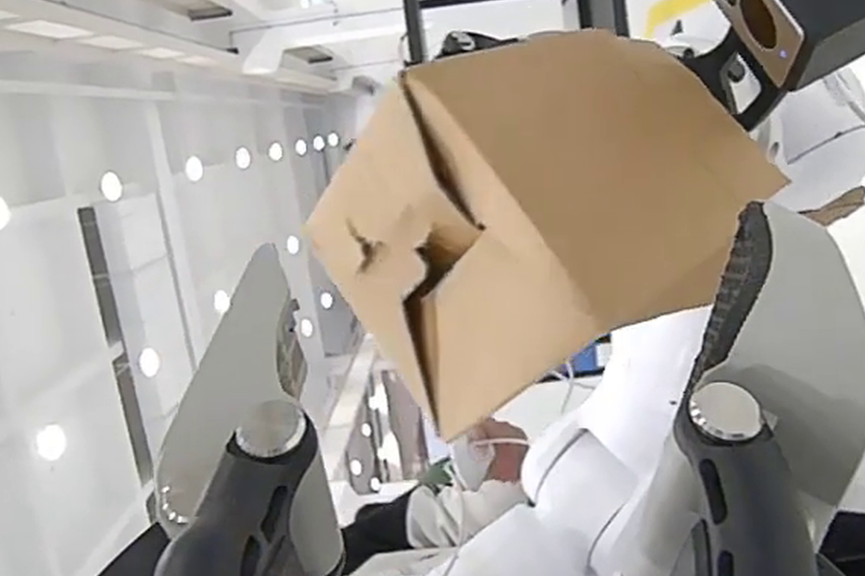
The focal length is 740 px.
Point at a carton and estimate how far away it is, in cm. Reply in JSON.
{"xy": [553, 191], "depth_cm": 19.6}
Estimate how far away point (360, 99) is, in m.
6.891
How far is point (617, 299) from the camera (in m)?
0.184
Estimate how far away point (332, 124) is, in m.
6.907
